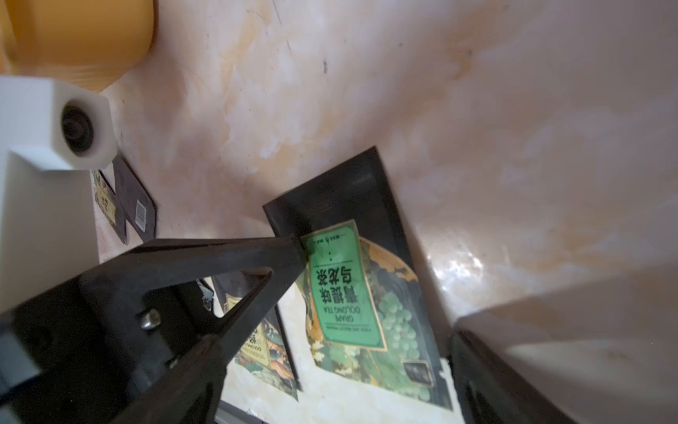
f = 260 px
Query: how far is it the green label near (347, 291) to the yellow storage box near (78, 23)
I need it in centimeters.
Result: 17.8 centimeters.
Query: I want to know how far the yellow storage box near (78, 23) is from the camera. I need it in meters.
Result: 0.123 meters.
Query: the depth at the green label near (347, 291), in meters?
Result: 0.125 meters.
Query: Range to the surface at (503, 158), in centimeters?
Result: 7.5 centimeters.
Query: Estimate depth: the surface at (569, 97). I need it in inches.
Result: 2.5 inches.
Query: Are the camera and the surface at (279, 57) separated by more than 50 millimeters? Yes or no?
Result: Yes.
